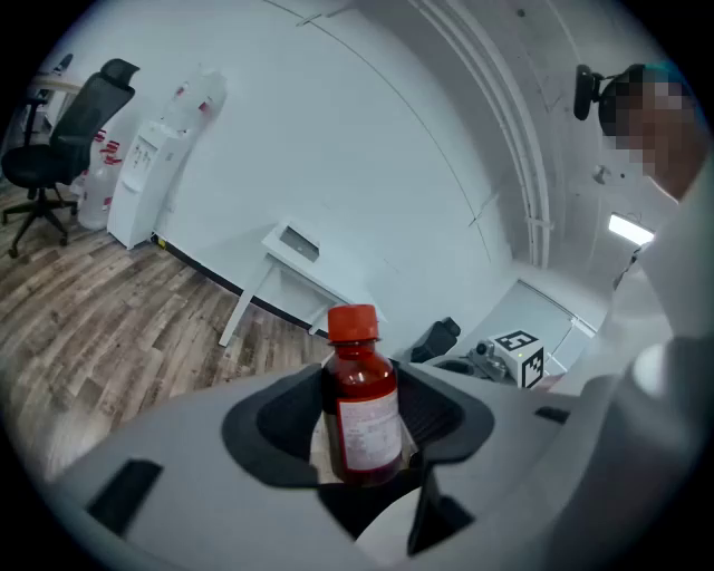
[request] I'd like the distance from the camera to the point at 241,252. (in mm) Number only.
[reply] 1008
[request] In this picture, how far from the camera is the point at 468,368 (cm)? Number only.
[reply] 22.0
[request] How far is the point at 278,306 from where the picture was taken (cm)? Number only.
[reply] 131.0
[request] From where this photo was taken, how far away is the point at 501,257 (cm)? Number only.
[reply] 181.8
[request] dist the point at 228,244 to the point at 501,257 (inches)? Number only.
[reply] 113.7
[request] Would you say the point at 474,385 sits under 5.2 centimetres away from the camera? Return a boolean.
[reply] false
